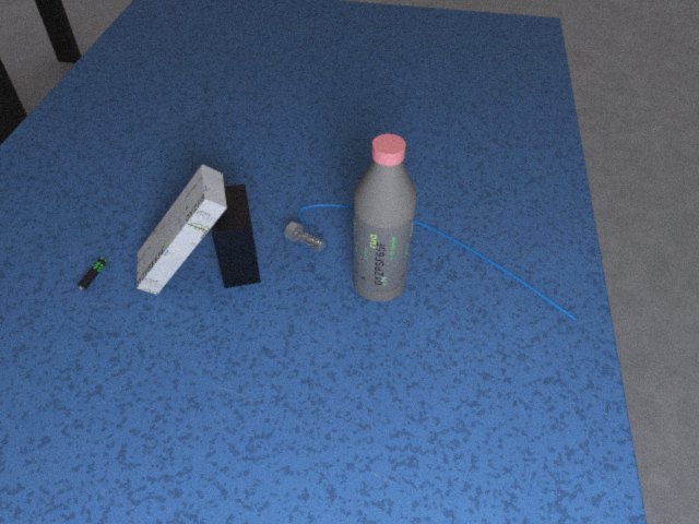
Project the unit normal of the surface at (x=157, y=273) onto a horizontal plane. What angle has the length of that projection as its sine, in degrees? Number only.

89

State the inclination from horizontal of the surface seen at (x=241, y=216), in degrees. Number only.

0

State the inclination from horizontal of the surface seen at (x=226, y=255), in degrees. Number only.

90

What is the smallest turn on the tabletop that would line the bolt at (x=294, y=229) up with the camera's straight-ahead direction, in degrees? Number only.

56

